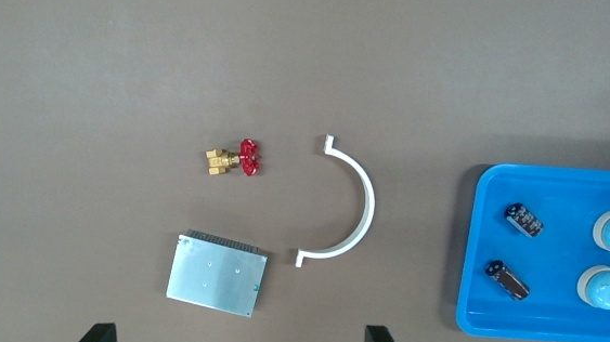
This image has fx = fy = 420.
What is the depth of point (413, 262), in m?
0.641
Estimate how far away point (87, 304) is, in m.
0.658
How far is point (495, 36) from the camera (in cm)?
58.6
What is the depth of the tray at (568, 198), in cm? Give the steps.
Physical size ≈ 26.1 cm
Opposite edges: (532, 339), (543, 167)
Size in the image = √((543 - 532)² + (339 - 167)²) = 172 px
Depth = focal length × physical size / size in the image = 420 × 26.1 / 172 = 63.7 cm
